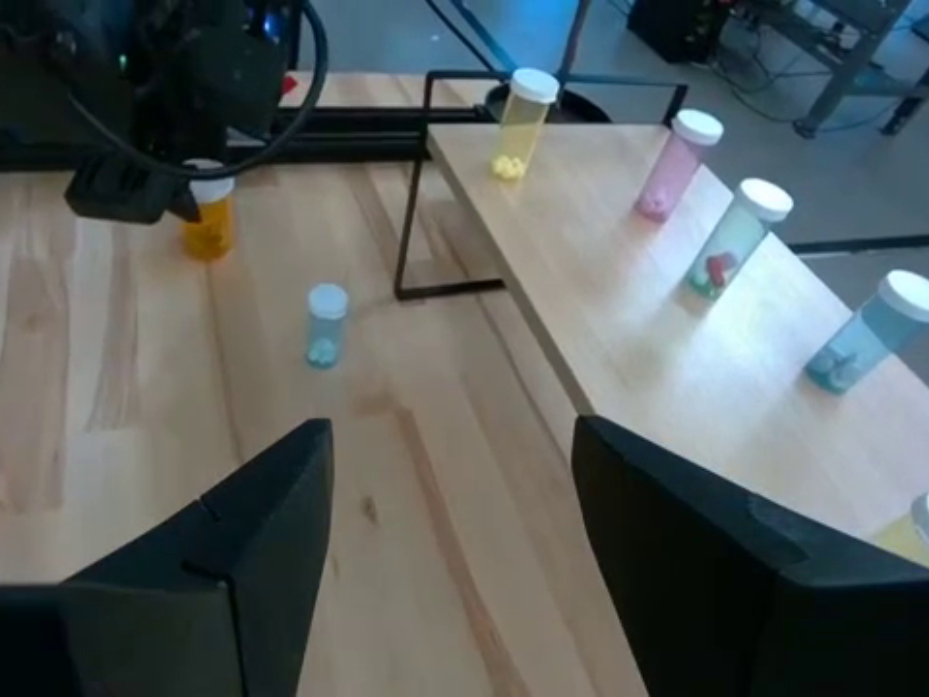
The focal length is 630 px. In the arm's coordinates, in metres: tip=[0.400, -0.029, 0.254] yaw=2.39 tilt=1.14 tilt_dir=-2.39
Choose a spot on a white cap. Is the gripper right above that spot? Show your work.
White cap: pixel (908, 291)
Going straight down, the gripper lands: below the image
Gap right in the image ≈ 0.219 m
Gap up in the image ≈ 0.144 m
Image right, in the arm's axes = (cos(yaw), sin(yaw)) = (cos(2.39), sin(2.39)) = (-0.731, 0.683)
Image up, in the arm's axes = (-sin(yaw), cos(yaw)) = (-0.683, -0.731)
Move = gap right * image right + gap up * image up = 0.219 * (-0.731, 0.683) + 0.144 * (-0.683, -0.731) = (-0.258, 0.044) m
Target = tip + move = (0.400, -0.029) + (-0.258, 0.044) = (0.142, 0.015) m
Length of the move = sqrt((-0.258)^2 + 0.044^2) = 0.262 m
Lined up (within 0.02 m)? 0.262 >= 0.02, so no
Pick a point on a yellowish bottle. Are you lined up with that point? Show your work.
Yellowish bottle: pixel (535, 86)
Going straight down, the gripper lands: below the image
Gap right in the image ≈ 0.067 m
Gap up in the image ≈ 0.280 m
Image right, in the arm's axes = (cos(yaw), sin(yaw)) = (cos(2.39), sin(2.39)) = (-0.731, 0.683)
Image up, in the arm's axes = (-sin(yaw), cos(yaw)) = (-0.683, -0.731)
Move = gap right * image right + gap up * image up = 0.067 * (-0.731, 0.683) + 0.280 * (-0.683, -0.731) = (-0.240, -0.159) m
Target = tip + move = (0.400, -0.029) + (-0.240, -0.159) = (0.160, -0.188) m
Length of the move = sqrt((-0.240)^2 + (-0.159)^2) = 0.288 m
Lined up (within 0.02 m)? 0.288 >= 0.02, so no
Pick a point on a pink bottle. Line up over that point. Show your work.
Pink bottle: pixel (693, 128)
Going straight down, the gripper lands: below the image
Gap right in the image ≈ 0.156 m
Gap up in the image ≈ 0.262 m
Image right, in the arm's axes = (cos(yaw), sin(yaw)) = (cos(2.39), sin(2.39)) = (-0.731, 0.683)
Image up, in the arm's axes = (-sin(yaw), cos(yaw)) = (-0.683, -0.731)
Move = gap right * image right + gap up * image up = 0.156 * (-0.731, 0.683) + 0.262 * (-0.683, -0.731) = (-0.293, -0.085) m
Target = tip + move = (0.400, -0.029) + (-0.293, -0.085) = (0.107, -0.114) m
Length of the move = sqrt((-0.293)^2 + (-0.085)^2) = 0.305 m
Lined up to begin with (within 0.02 m)? 0.305 >= 0.02, so no
